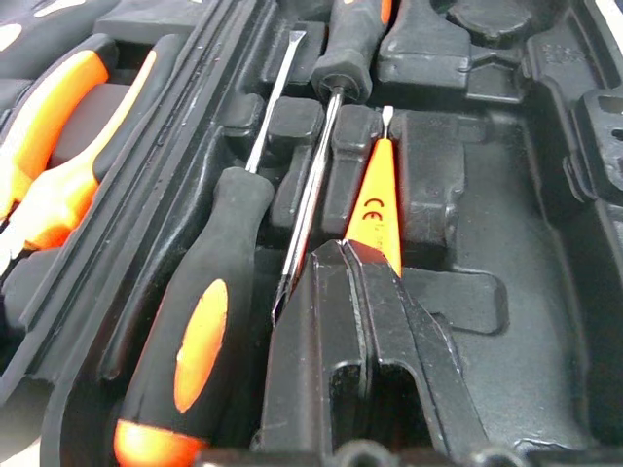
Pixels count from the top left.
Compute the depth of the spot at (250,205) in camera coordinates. 11.1 centimetres
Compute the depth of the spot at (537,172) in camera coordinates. 13.1 centimetres
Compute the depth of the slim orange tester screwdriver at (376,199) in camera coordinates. 11.1 centimetres
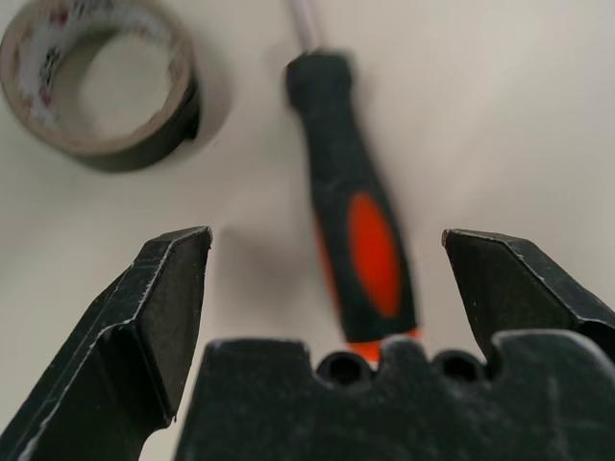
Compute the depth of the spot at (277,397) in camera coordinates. 5.0 centimetres
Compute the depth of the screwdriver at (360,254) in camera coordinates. 10.2 centimetres
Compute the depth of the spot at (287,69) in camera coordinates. 11.2 centimetres
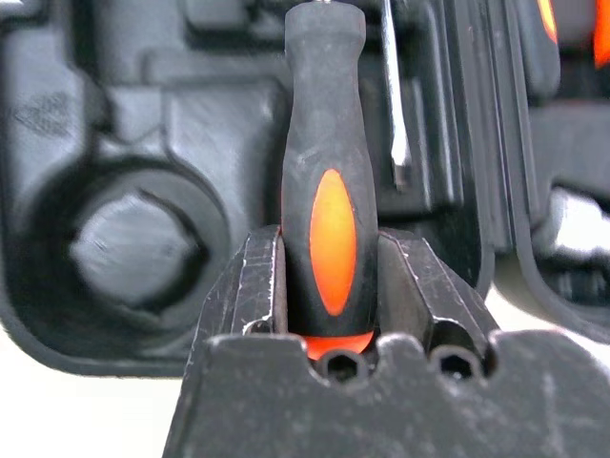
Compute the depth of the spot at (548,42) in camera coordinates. 12.0 centimetres
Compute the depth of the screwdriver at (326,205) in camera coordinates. 8.6 centimetres
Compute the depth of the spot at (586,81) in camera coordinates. 12.5 centimetres
